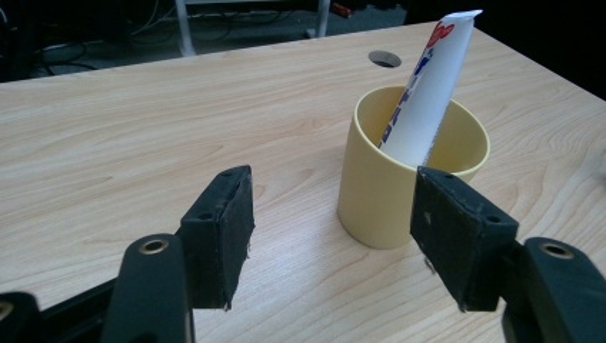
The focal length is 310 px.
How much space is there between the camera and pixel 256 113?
0.341 m

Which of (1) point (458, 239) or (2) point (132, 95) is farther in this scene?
(2) point (132, 95)

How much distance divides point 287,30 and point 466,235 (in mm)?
2034

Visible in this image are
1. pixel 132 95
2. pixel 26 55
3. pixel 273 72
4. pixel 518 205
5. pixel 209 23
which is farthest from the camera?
pixel 209 23

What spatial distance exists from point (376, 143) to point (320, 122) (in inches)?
4.20

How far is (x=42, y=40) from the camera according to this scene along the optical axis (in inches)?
56.94

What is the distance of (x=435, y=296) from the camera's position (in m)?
0.227

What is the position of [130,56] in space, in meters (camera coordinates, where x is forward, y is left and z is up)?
(1.537, 0.861, 0.576)

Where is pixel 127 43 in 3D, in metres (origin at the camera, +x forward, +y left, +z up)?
(1.328, 0.756, 0.554)

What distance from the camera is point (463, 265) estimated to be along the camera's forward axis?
0.074 metres

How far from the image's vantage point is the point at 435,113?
7.39 inches

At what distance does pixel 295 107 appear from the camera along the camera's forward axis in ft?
1.165

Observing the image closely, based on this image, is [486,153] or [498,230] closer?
[498,230]

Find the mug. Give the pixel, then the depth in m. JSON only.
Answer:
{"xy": [399, 177], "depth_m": 0.175}

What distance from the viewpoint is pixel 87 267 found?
21.3 cm

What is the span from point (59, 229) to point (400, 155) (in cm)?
25.2

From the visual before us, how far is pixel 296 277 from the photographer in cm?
22.5

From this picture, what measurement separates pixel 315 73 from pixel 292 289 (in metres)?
0.285
